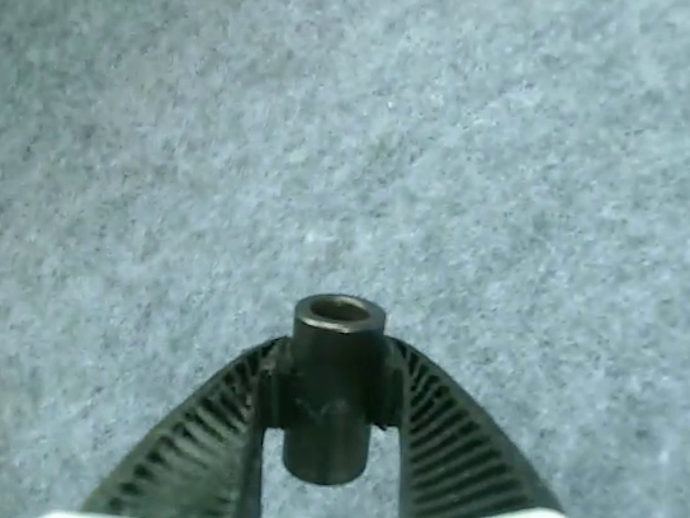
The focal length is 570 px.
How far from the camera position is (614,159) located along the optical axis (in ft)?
0.485

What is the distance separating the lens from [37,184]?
0.733 ft

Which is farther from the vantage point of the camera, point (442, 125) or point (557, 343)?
point (442, 125)

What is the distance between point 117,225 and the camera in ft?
0.672

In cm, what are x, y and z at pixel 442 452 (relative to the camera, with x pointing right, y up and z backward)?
(1.5, -3.0, -8.9)

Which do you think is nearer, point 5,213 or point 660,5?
point 660,5

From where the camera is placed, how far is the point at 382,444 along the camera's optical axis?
0.513ft

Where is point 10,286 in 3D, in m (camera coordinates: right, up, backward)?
(-0.124, -0.010, -0.218)

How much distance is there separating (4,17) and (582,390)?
271 millimetres

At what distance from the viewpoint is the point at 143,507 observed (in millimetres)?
78

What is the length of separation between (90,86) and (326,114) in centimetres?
10.2

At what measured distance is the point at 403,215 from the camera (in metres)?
0.166

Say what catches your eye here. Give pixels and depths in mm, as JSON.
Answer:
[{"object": "sleeve", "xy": [332, 384], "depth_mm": 107}]

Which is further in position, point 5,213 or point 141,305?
point 5,213

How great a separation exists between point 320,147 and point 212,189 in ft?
0.132

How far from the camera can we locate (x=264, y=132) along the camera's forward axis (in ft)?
0.623

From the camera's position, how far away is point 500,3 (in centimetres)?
16.8

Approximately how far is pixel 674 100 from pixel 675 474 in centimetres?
9.2
